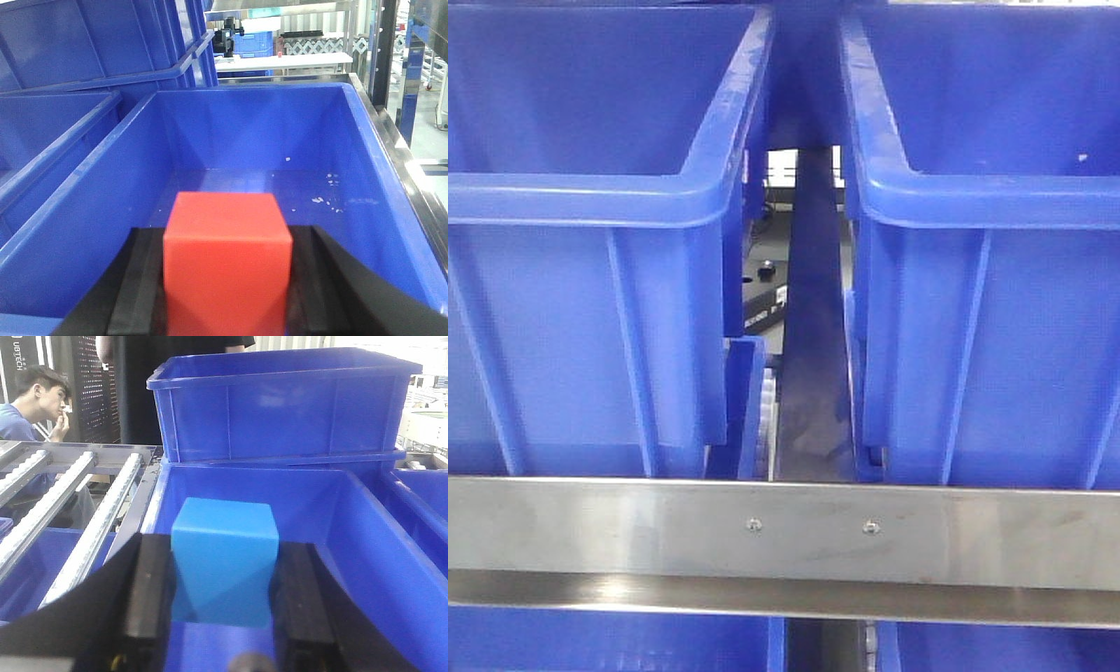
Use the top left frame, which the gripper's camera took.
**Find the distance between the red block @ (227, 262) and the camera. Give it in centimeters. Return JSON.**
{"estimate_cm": 8.2}

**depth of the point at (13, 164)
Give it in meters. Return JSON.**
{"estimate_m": 0.752}

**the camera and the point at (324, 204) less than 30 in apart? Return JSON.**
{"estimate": true}

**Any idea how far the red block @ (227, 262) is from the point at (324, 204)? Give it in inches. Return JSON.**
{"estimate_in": 20.4}

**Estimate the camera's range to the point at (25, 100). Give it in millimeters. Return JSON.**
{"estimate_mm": 678}

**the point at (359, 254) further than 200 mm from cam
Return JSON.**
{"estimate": true}

